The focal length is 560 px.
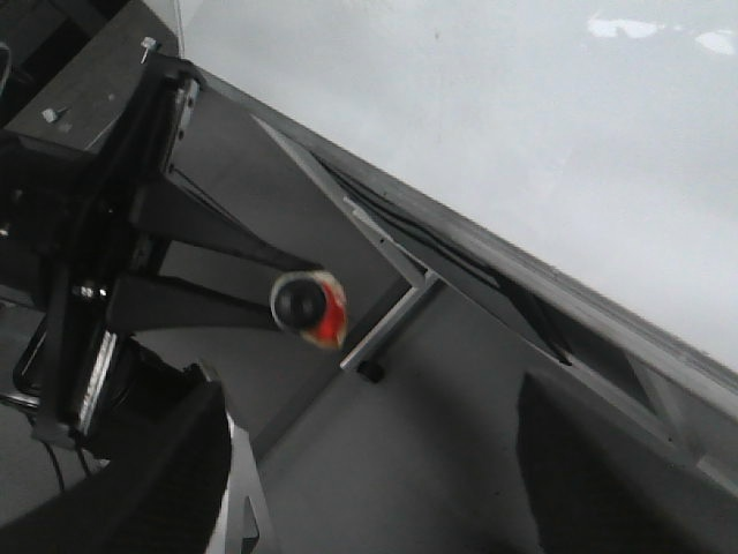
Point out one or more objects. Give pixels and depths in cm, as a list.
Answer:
- board (520, 104): 29.6 cm

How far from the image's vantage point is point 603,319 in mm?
276

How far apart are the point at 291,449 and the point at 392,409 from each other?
29.8 cm

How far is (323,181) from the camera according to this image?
3.627 feet

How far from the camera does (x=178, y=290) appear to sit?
0.219m

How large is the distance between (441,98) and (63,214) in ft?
0.752

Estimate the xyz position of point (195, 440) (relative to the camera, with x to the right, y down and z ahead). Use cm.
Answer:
(-2.9, 2.8, 9.2)

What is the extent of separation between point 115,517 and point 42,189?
0.175m

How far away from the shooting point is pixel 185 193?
0.705 feet

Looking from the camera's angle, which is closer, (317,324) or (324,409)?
(317,324)

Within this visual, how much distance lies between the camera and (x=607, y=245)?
0.879 ft

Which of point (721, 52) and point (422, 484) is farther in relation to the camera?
point (422, 484)

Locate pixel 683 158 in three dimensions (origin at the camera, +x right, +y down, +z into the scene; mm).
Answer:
(123, -42, 226)

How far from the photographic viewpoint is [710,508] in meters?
0.068

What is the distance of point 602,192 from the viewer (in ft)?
0.863

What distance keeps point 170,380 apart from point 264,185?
0.637m

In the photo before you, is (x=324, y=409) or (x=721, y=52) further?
(x=324, y=409)

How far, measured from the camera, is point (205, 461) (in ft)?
0.317
